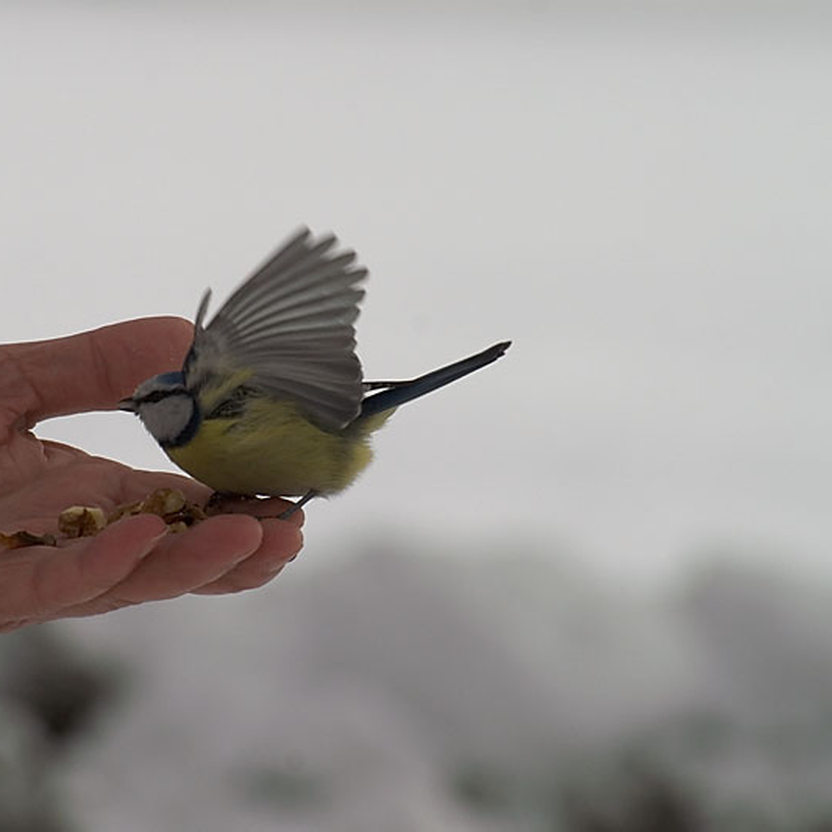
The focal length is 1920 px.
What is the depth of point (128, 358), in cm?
62.5
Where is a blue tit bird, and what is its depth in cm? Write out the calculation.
Pixel: (281, 381)
Opposite edges: (172, 459), (509, 344)
Size in pixels = sqrt((509 - 172)^2 + (459 - 344)^2) = 356 px
Real size: about 10.2 cm
Depth = focal length * real size / size in pixels = 1920 * 10.2 / 356 = 55.0 cm
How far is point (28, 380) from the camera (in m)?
0.636
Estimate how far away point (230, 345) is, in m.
0.538
